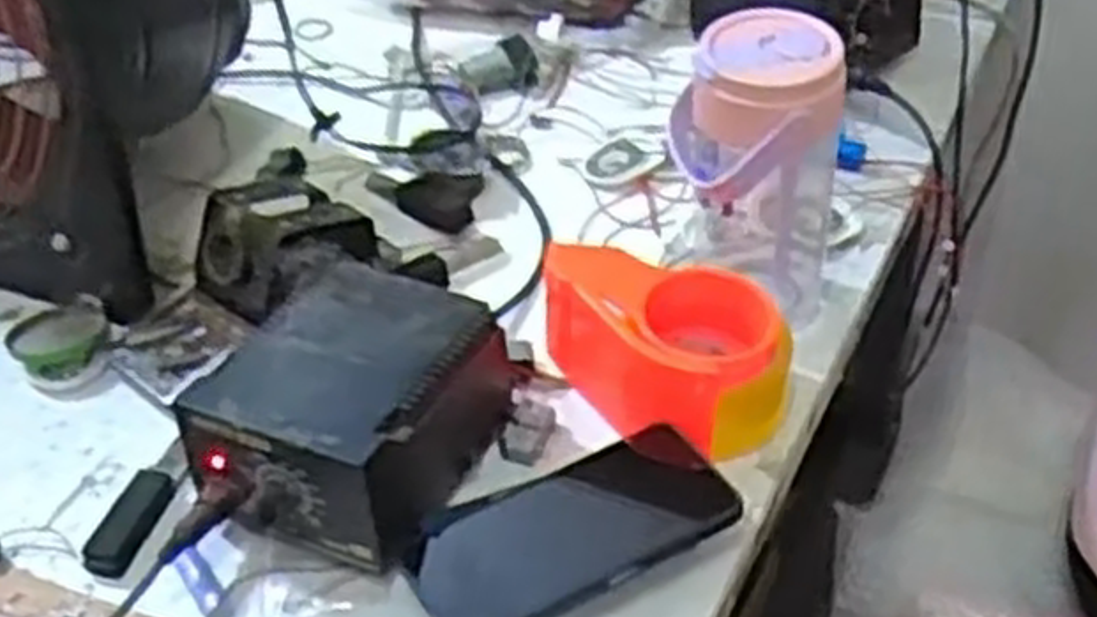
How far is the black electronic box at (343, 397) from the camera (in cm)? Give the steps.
Opposite edges: (443, 288), (249, 526)
Actual span ≈ 16.7 cm
Span in pixels = √((443 - 249)² + (526 - 288)²) = 307 px
Focal length ≈ 1310 px
Depth = focal length × actual span / span in pixels = 1310 × 16.7 / 307 = 71.3 cm
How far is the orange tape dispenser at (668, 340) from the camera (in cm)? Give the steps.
Opposite edges: (546, 350), (794, 350)
Actual span ≈ 13.9 cm
Span in pixels = 794 - 546 = 248 px
Depth = focal length × actual span / span in pixels = 1310 × 13.9 / 248 = 73.4 cm
